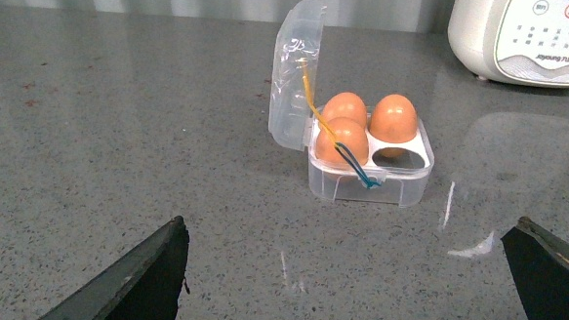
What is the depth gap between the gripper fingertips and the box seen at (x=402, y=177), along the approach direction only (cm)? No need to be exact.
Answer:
17cm
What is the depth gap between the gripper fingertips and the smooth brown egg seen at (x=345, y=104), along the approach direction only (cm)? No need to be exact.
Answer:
23cm
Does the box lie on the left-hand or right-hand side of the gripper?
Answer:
right
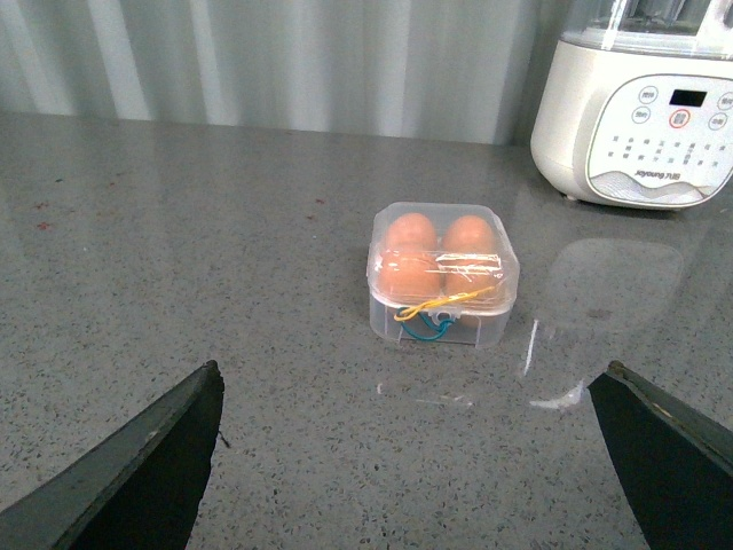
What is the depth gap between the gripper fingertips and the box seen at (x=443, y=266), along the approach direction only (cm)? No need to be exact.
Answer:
18cm
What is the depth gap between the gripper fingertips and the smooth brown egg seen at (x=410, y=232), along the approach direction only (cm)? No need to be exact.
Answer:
23cm
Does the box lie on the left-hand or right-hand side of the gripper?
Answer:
right
